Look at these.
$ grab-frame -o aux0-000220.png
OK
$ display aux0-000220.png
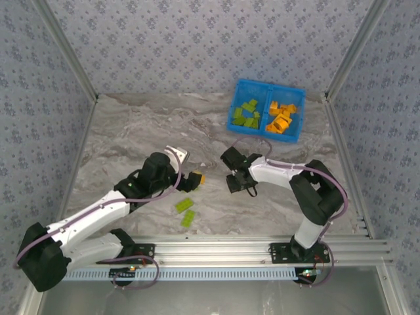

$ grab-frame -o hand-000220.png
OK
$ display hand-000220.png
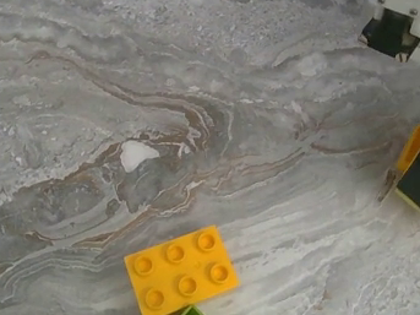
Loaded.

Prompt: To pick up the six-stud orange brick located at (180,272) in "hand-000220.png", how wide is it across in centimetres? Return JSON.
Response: {"answer_cm": 3}

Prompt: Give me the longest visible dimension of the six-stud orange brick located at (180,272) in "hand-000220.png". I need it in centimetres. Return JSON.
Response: {"answer_cm": 5}

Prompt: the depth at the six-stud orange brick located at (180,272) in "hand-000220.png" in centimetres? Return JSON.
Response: {"answer_cm": 23}

